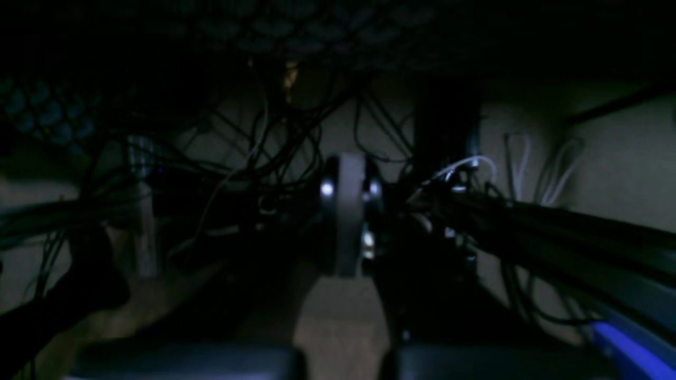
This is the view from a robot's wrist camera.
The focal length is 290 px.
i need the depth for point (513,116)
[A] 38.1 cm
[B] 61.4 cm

[A] 38.1 cm

